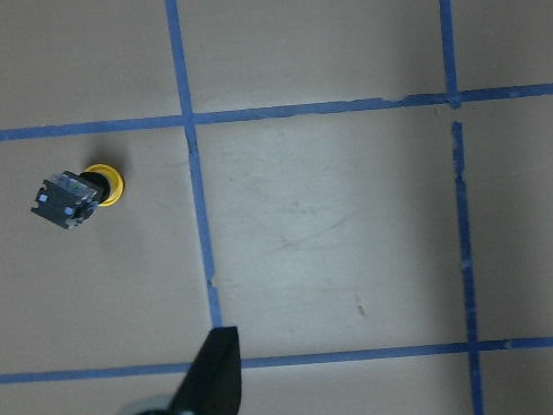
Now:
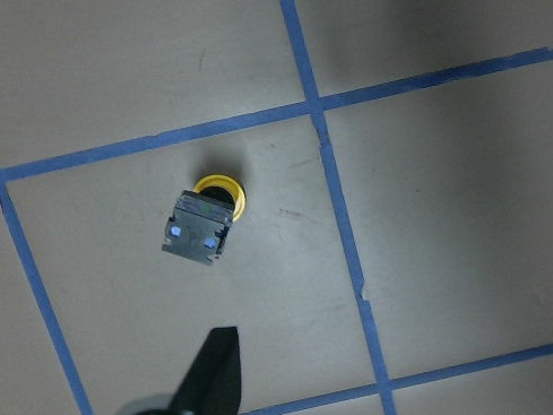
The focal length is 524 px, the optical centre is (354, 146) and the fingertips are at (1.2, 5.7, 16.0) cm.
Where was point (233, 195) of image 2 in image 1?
[111, 182]
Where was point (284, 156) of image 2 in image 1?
[159, 157]
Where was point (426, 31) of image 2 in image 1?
[284, 72]
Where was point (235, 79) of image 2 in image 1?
[128, 91]
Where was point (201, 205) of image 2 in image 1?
[72, 182]
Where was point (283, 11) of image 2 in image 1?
[171, 41]
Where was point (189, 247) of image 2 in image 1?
[51, 212]
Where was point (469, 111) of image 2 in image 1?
[314, 141]
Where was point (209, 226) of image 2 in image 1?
[70, 199]
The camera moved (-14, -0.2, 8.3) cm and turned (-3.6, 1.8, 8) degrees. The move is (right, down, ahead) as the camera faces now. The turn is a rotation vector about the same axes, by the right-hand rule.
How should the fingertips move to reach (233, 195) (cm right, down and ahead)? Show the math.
Same point in image 1: (111, 182)
Lens distortion: small
With the camera's turn undone = (111, 182) rotated by (3.6, -1.8, -8) degrees = (97, 184)
Shift in x = 97 − 233 = -136 px
Pixels from centre = 97 − 354 = -257 px
Depth = (focal length × move right − pixels from centre × move ahead) ÷ shift = (524 × (-14) − (-257) × 8.3) ÷ (-136) = (-7336 − (-2133.1)) ÷ (-136) = -5202.9 ÷ (-136) = 38.3 cm
Right of the camera = (x − centre x) × depth ÷ focal length = (233 − 354) × 38.3 ÷ 524 = -8.8 cm
Down from the camera = (y − centre y) × depth ÷ focal length = (195 − 146) × 38.3 ÷ 524 = 3.6 cm
From the fingertips = (right, down, depth) − fingertips = (-8.8, 3.6, 38.3) − (1.2, 5.7, 16.0) = (-10.0, -2.1, 22.3) cm
Between the fingers? no
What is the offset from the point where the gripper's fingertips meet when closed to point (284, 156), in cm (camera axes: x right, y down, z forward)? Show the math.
Same point in image 1: (159, 157)
Lens distortion: small
With the camera's turn undone = (159, 157) rotated by (3.6, -1.8, -8) degrees = (141, 153)
Shift in x = 141 − 284 = -143 px
Pixels from centre = 141 − 354 = -213 px
Depth = (focal length × move right − pixels from centre × move ahead) ÷ shift = (524 × (-14) − (-213) × 8.3) ÷ (-143) = (-7336 − (-1767.9)) ÷ (-143) = -5568.1 ÷ (-143) = 38.9 cm
Right of the camera = (x − centre x) × depth ÷ focal length = (284 − 354) × 38.9 ÷ 524 = -5.2 cm
Down from the camera = (y − centre y) × depth ÷ focal length = (156 − 146) × 38.9 ÷ 524 = 0.7 cm
From the fingertips = (right, down, depth) − fingertips = (-5.2, 0.7, 38.9) − (1.2, 5.7, 16.0) = (-6.4, -5.0, 22.9) cm
Between the fingers? no
